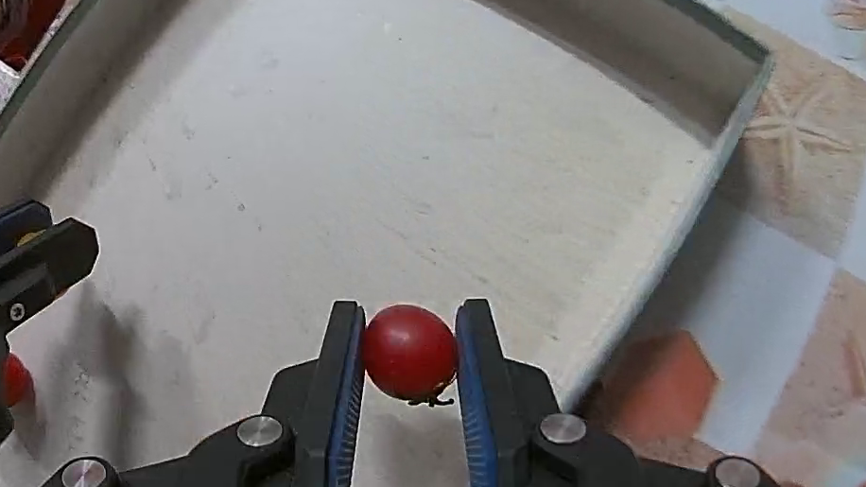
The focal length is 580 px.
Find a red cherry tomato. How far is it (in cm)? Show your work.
Location: (407, 345)
Edges: (408, 304), (408, 400)
Span in the image = 400 - 304 = 96 px
True span ~ 2.0 cm
Depth = focal length * true span / span in the image = 580 * 2.0 / 96 = 12.1 cm
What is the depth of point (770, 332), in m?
0.137
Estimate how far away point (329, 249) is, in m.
0.171
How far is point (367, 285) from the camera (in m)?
0.165
